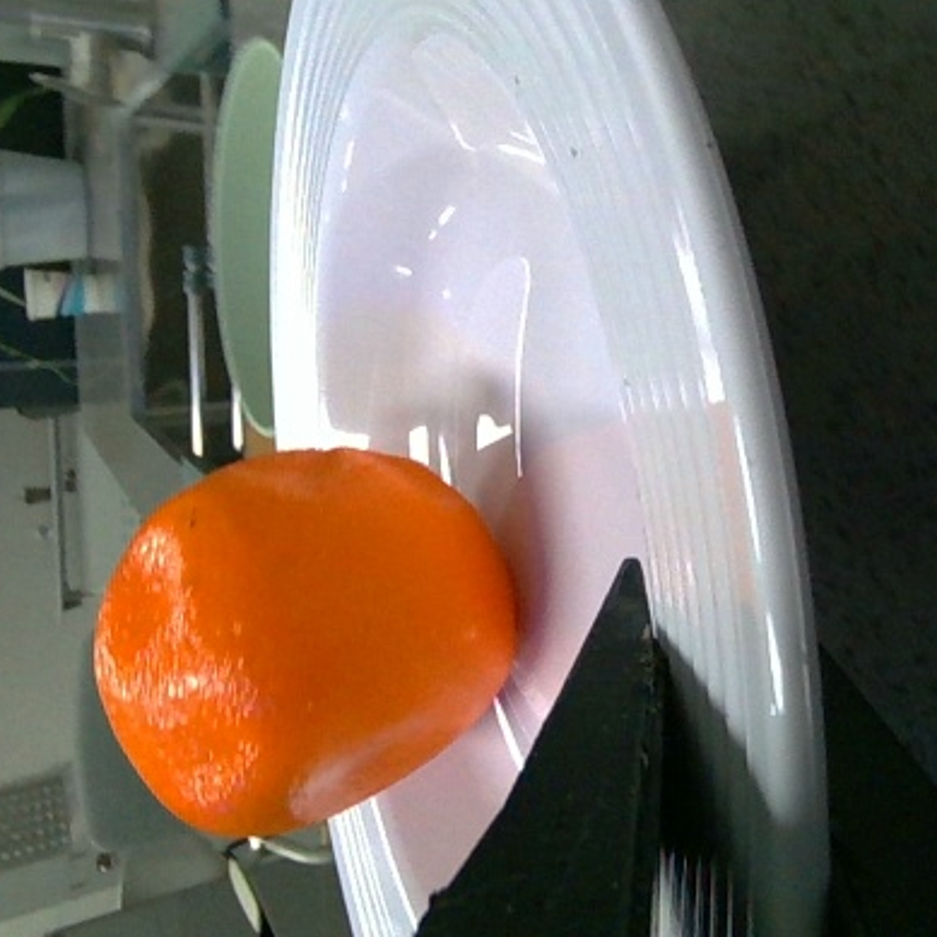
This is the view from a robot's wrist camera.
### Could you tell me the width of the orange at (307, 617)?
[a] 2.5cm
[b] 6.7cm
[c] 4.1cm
[b] 6.7cm

